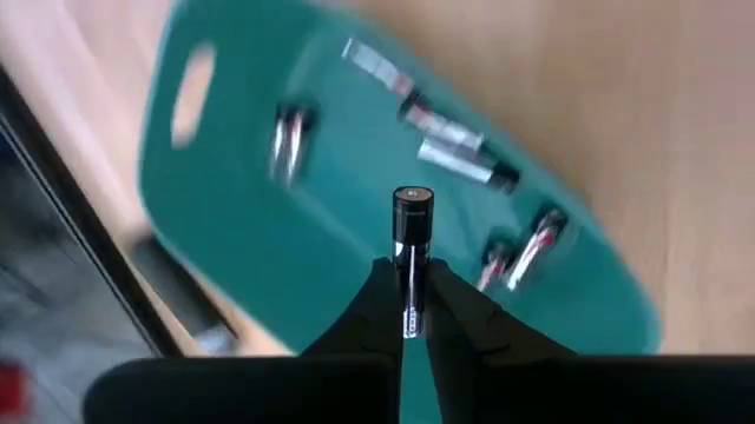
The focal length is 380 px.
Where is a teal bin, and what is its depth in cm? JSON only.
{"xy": [284, 243], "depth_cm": 23.1}
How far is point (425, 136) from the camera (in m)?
0.193
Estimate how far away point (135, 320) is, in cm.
39.1
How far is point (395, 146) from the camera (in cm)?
20.3
